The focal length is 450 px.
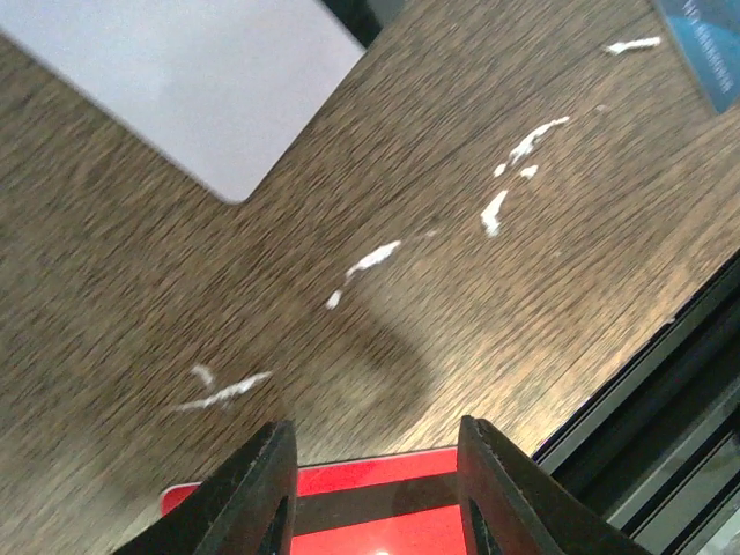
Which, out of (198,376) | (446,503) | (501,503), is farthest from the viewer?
(446,503)

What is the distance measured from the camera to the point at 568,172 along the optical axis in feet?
0.34

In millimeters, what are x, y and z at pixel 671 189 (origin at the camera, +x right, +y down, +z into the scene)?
(78, -24, 119)

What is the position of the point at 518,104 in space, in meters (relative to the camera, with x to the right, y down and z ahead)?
(0.030, -0.037, 0.095)

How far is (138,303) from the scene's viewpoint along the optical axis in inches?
3.11

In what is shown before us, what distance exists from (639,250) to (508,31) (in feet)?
0.22

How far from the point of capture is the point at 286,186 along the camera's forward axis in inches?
3.25

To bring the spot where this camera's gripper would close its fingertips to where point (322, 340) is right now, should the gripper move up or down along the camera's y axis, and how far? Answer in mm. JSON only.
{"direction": "up", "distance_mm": 23}

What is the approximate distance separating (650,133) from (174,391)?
12.3cm

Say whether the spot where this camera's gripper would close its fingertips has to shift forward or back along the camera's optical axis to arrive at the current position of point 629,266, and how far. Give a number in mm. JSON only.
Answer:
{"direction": "forward", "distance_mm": 26}

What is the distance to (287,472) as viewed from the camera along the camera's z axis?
88 millimetres

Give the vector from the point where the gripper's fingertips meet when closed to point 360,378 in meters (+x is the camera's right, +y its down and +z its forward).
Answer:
(-0.004, -0.013, 0.005)

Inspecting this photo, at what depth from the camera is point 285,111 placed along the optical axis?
79 millimetres

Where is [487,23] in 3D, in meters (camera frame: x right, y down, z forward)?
(0.022, -0.051, 0.088)

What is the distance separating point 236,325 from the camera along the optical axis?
86 mm

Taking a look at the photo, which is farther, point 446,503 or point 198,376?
point 446,503

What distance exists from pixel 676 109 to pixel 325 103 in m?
0.09

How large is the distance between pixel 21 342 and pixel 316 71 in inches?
2.65

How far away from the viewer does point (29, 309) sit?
73 millimetres

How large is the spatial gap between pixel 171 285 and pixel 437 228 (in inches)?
2.10

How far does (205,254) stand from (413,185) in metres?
0.04

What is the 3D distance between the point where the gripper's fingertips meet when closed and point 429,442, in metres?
0.02

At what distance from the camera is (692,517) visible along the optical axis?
165mm

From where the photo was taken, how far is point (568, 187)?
0.348ft

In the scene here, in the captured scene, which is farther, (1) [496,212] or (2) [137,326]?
(1) [496,212]

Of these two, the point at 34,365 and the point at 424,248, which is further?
the point at 424,248

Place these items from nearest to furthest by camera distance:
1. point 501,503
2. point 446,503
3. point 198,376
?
point 501,503 < point 198,376 < point 446,503
